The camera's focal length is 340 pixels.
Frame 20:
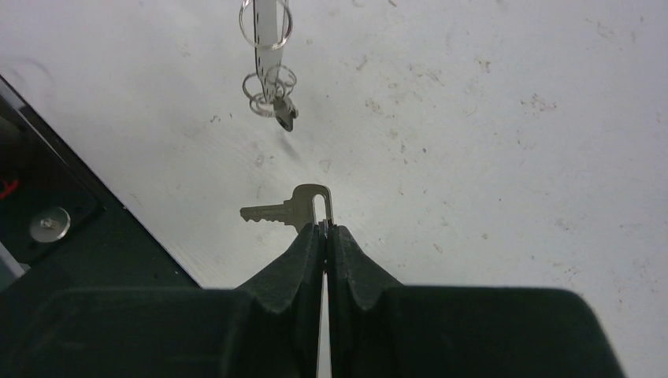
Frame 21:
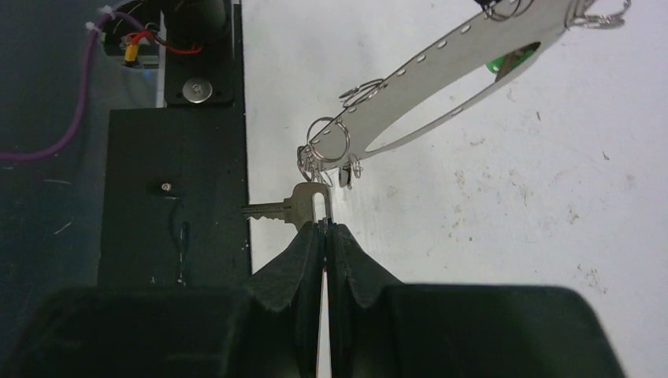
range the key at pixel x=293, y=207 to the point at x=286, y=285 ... 8 cm
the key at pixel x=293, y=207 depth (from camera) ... 16 cm
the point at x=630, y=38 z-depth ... 47 cm
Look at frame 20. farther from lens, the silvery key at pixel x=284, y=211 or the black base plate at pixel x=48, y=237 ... The black base plate
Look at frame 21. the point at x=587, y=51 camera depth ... 45 cm
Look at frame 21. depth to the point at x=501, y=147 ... 39 cm
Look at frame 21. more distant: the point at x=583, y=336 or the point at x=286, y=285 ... The point at x=286, y=285
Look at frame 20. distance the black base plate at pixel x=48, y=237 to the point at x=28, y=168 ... 7 cm
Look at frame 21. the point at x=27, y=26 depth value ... 36 cm
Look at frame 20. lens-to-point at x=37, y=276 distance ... 27 cm
